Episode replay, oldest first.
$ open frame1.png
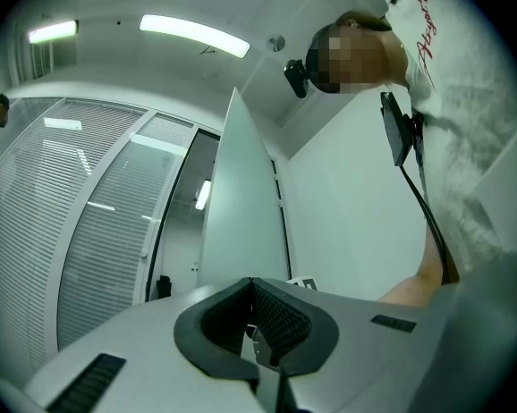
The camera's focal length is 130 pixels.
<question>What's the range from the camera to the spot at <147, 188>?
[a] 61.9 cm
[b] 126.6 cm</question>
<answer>[a]</answer>
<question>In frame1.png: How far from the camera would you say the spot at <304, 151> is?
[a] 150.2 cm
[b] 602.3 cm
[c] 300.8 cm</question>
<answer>[a]</answer>
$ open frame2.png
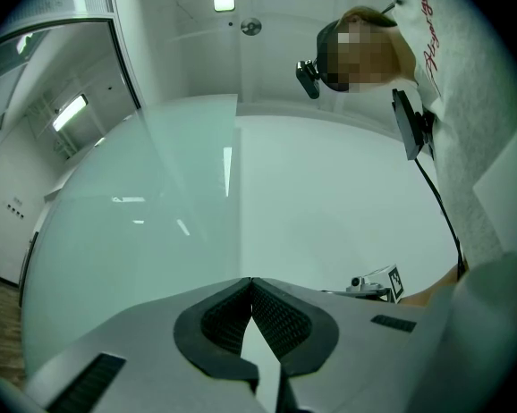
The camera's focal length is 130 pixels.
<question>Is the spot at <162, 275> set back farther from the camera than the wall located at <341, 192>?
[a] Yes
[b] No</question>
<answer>[b]</answer>
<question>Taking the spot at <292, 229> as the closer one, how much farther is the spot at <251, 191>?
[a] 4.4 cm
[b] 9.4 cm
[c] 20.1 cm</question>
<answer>[b]</answer>
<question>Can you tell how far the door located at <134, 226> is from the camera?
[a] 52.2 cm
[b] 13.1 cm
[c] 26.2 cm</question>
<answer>[a]</answer>
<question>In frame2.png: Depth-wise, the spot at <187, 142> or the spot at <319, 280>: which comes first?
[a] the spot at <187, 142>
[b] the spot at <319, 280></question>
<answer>[b]</answer>
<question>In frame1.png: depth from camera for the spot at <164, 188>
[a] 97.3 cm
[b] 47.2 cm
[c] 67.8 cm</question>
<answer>[c]</answer>
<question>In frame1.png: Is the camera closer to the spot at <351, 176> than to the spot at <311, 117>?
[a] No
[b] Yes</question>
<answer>[b]</answer>
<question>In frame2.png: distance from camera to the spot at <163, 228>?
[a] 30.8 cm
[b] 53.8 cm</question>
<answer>[b]</answer>
